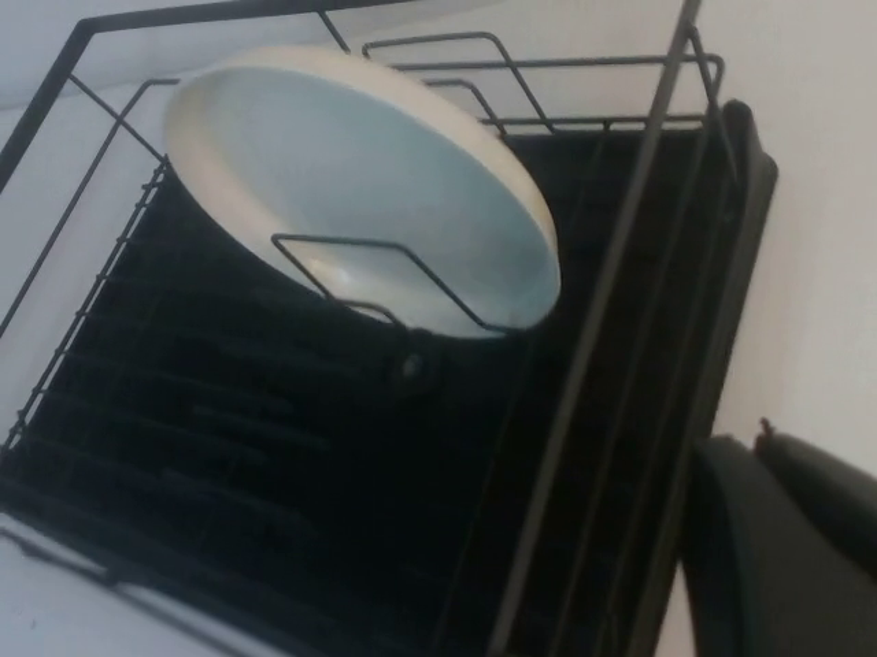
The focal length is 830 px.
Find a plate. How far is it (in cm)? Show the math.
Location: (372, 177)
Edges: (167, 105), (558, 261)
Apparent span = √((558 − 167)² + (261 − 105)²) = 421 px
Real span ≈ 17.6 cm
Depth = focal length × real span ÷ apparent span = 830 × 17.6 ÷ 421 = 34.7 cm
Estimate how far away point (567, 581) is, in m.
0.338
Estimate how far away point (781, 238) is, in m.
0.406
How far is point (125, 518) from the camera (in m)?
0.492
